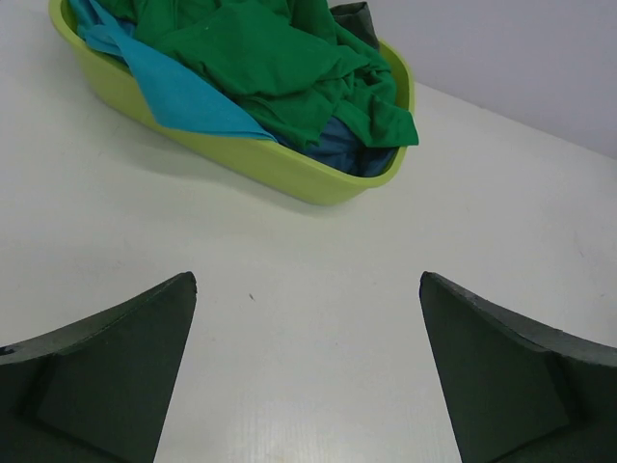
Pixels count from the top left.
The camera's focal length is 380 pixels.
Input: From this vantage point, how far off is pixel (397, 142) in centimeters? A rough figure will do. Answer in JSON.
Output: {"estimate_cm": 39}
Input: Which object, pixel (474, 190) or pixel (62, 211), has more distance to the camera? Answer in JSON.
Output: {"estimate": "pixel (474, 190)"}
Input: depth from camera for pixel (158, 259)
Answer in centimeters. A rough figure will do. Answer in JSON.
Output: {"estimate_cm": 32}
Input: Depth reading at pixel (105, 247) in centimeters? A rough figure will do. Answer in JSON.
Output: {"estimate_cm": 31}
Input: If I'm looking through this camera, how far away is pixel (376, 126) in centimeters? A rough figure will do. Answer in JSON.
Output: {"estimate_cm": 40}
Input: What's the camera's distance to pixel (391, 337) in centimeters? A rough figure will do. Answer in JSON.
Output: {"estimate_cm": 37}
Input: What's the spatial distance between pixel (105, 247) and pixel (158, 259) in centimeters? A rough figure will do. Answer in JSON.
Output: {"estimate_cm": 4}
